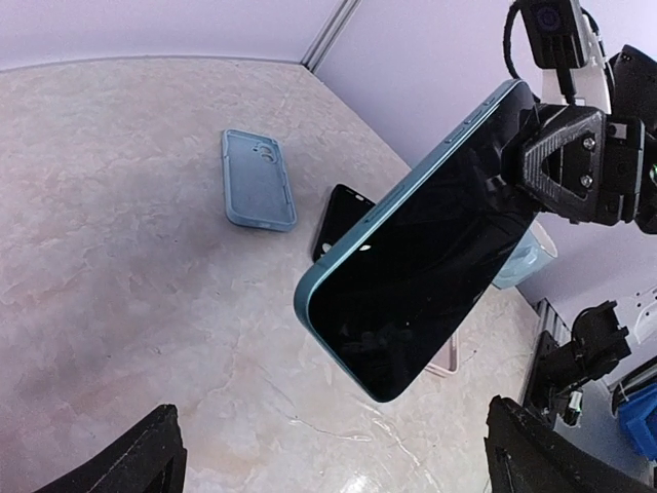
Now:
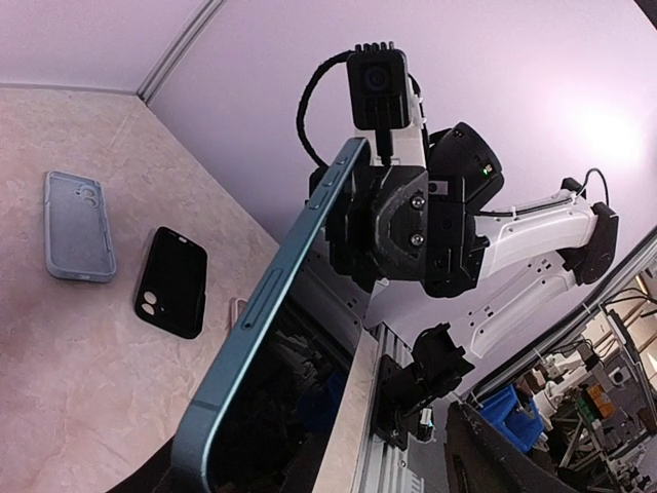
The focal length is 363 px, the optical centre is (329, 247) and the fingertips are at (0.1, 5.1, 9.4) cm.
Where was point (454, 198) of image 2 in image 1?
[632, 143]
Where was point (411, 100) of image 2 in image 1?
[588, 38]
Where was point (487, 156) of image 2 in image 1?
out of view
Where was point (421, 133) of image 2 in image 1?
[603, 72]
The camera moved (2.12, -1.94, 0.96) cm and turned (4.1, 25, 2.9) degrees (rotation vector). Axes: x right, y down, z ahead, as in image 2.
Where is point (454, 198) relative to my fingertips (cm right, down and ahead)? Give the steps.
Match in image 1: (632, 143)
Lens distortion: too large to triangulate
Depth ≈ 21.7 cm
Right of the camera ≈ 7.8 cm
Down from the camera ≈ -3.0 cm
From the fingertips = (right, down, depth) - fingertips = (7.8, -3.0, 21.7) - (0.1, 5.1, 9.4) = (7.7, -8.1, 12.3) cm
Between the fingers? no
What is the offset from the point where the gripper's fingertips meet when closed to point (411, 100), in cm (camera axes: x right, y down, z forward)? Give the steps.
Match in image 1: (588, 38)
Lens distortion: too large to triangulate
Depth ≈ 20.8 cm
Right of the camera ≈ 5.0 cm
Down from the camera ≈ -9.1 cm
From the fingertips = (right, down, depth) - fingertips = (5.0, -9.1, 20.8) - (0.1, 5.1, 9.4) = (4.9, -14.2, 11.4) cm
Between the fingers? no
